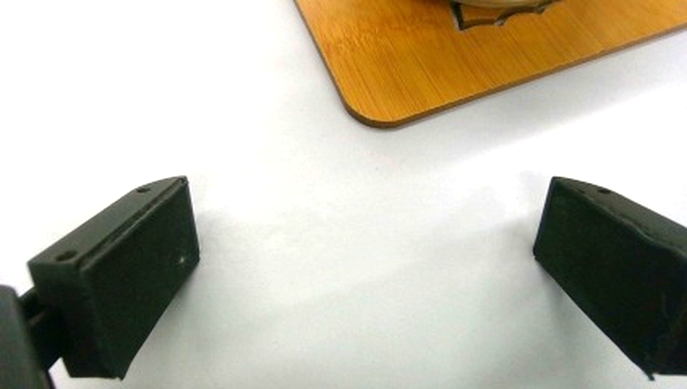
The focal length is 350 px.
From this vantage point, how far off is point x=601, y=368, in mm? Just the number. 103
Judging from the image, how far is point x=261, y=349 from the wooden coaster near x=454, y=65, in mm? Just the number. 123
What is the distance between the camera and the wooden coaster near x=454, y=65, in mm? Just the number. 138
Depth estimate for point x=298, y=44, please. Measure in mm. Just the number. 142
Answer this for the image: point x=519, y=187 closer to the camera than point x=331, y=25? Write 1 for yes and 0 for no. 1
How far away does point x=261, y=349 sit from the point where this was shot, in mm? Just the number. 106
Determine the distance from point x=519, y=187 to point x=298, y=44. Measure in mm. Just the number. 100
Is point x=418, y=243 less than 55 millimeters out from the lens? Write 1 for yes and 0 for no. 0
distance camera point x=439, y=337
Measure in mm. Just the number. 106
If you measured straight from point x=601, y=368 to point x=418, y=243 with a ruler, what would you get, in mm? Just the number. 64
